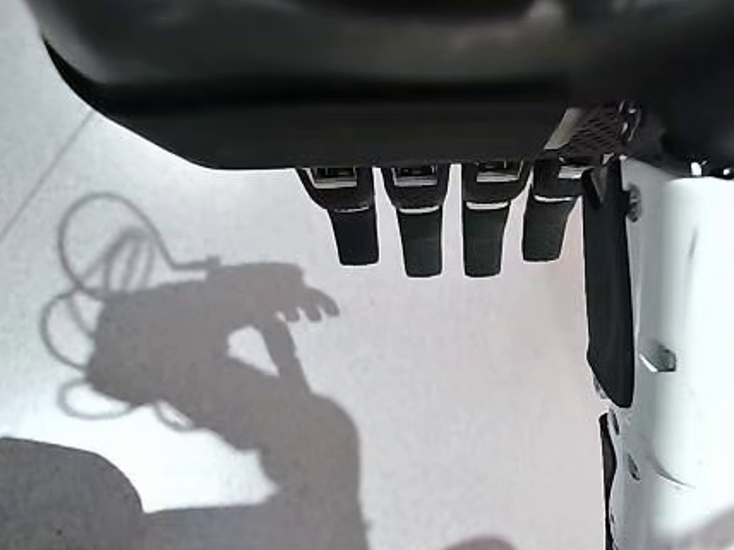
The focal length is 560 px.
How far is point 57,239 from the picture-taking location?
0.594 metres

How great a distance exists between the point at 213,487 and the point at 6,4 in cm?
53.3

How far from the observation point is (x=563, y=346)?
2.498ft

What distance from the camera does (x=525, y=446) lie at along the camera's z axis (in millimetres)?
707

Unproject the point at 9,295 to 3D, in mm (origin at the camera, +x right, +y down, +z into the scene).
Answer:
(-326, 21, 572)

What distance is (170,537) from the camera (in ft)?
1.836

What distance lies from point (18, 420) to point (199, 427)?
151 mm

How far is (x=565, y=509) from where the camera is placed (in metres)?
0.701

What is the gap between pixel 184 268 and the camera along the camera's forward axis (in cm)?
62.1

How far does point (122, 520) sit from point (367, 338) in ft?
0.985

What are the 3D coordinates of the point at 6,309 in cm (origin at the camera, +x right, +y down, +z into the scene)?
(-32.7, 3.3, 56.8)

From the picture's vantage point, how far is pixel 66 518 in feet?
1.771

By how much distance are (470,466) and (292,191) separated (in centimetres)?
39.9

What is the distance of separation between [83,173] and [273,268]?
20.3 centimetres

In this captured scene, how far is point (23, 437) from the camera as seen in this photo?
54.7 centimetres

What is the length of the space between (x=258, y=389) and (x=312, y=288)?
12.8 centimetres

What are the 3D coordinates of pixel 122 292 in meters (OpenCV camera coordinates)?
(-0.239, 0.019, 0.599)

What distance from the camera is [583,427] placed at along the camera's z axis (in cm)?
74.3
